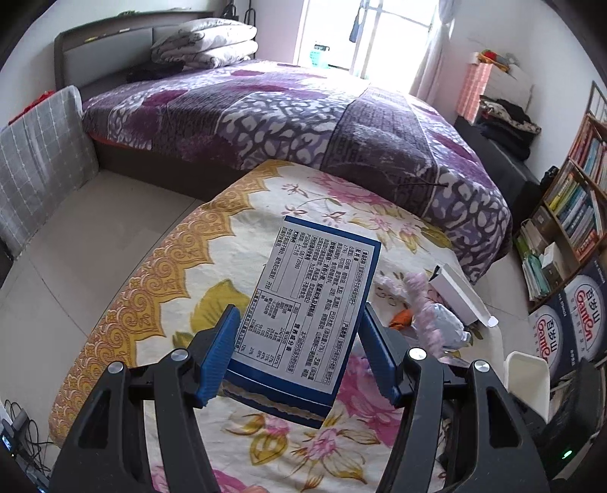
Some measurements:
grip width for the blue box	0.054 meters
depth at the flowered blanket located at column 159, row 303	0.261 meters
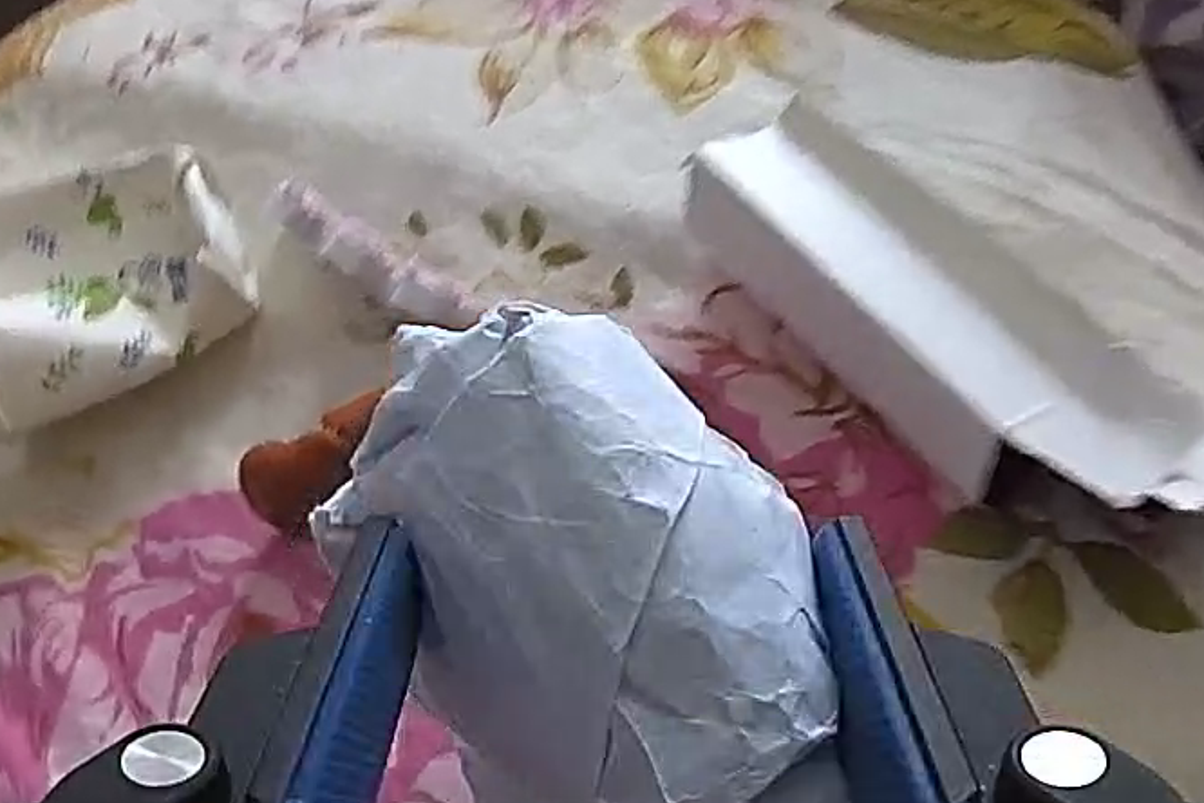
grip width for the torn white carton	0.045 meters
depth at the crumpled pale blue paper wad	0.105 meters
